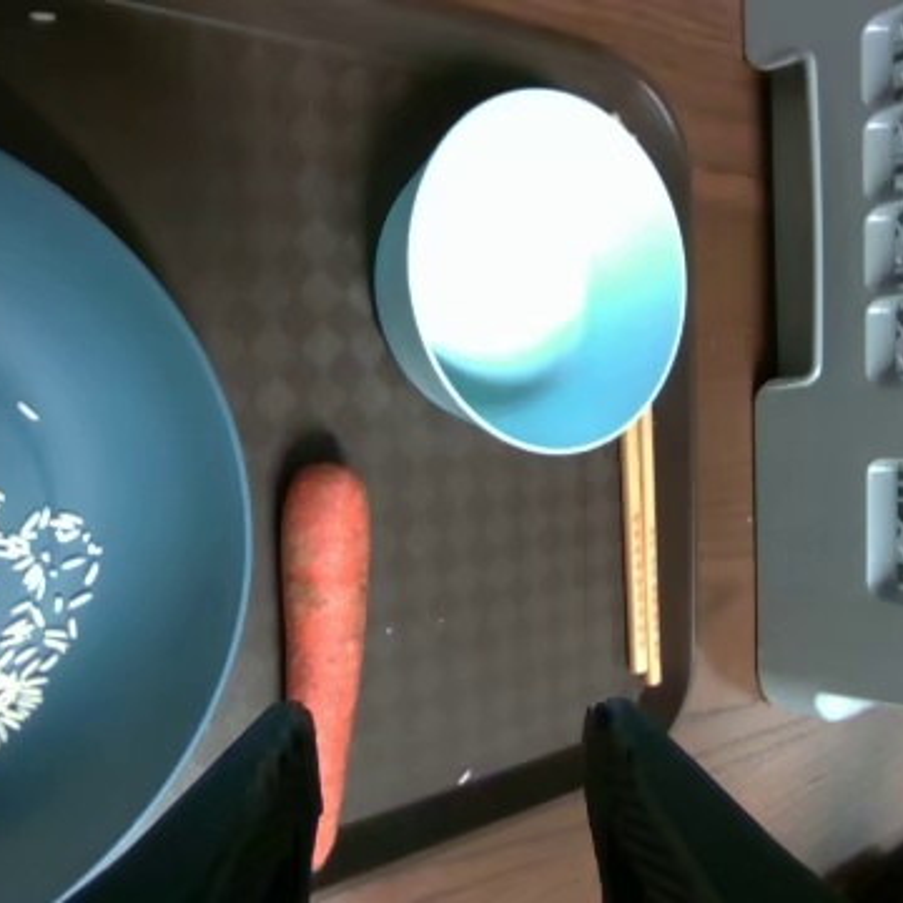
**In the photo, which way is away from the brown serving tray located at column 237, row 121 for the gripper, vertically speaking? Return JSON.**
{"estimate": "down"}

**Relative to the gripper's fingertips, which is farther away, the bowl located at column 533, row 252 or the carrot? Return JSON.**
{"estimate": "bowl"}

**In the camera view, which horizontal direction from the gripper is the brown serving tray located at column 237, row 121 in? Return JSON.**
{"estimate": "left"}

**Moving forward 30 centimeters, would the gripper's fingertips go farther than the brown serving tray located at column 237, row 121? Return JSON.**
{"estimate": true}

